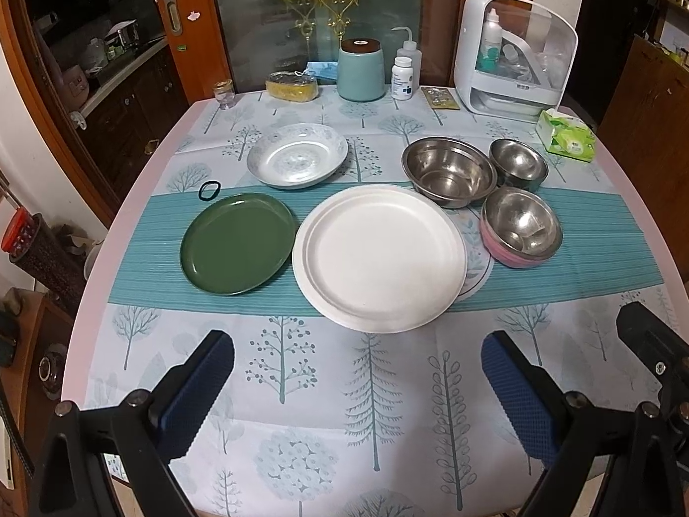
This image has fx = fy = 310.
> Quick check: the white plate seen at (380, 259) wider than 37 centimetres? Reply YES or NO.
NO.
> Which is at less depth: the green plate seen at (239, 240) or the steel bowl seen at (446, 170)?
the green plate
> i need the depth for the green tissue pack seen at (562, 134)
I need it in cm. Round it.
The camera is 52 centimetres from the green tissue pack seen at (562, 134).
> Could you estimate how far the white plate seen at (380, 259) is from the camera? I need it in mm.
401 millimetres.
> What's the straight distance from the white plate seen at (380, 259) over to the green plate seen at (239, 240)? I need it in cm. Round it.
It comes to 20 centimetres.
